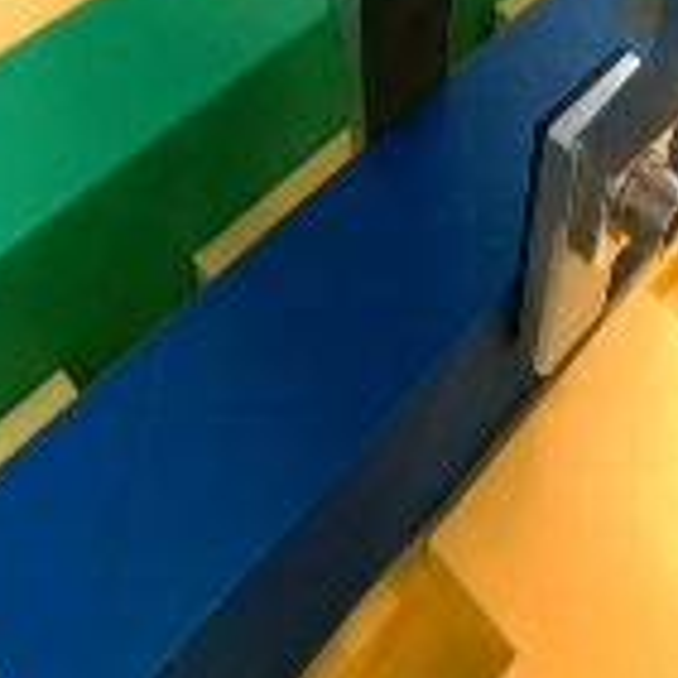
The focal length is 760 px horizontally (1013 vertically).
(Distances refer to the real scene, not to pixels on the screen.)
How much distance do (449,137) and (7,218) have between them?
8.2cm

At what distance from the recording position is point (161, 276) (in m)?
0.171

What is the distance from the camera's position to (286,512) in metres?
0.104

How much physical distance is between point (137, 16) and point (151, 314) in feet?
0.158

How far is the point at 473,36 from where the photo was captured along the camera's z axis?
213mm

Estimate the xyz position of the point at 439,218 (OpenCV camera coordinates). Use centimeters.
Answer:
(1.8, -1.6, 13.2)

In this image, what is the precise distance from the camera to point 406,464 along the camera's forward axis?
0.122 meters

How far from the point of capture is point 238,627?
0.104 metres

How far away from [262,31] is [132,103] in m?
0.030

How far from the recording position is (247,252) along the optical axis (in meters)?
0.130

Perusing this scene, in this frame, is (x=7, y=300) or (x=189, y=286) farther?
(x=189, y=286)

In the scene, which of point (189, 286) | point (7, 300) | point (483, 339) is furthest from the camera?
point (189, 286)

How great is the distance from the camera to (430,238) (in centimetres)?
13.0

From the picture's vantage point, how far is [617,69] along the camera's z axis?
4.18 inches

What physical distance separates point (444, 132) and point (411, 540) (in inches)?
2.30

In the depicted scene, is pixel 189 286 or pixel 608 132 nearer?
pixel 608 132

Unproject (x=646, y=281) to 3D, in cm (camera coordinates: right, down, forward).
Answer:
(7.2, -1.0, 17.1)

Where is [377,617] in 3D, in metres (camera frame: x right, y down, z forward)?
(0.007, 0.040, 0.141)

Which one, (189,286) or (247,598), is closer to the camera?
(247,598)

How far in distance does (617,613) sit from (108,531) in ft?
0.290

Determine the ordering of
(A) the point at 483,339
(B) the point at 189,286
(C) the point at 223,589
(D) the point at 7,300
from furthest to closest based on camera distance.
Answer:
(B) the point at 189,286 → (D) the point at 7,300 → (A) the point at 483,339 → (C) the point at 223,589

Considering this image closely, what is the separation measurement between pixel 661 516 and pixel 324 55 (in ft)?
0.344

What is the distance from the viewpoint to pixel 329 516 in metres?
0.110
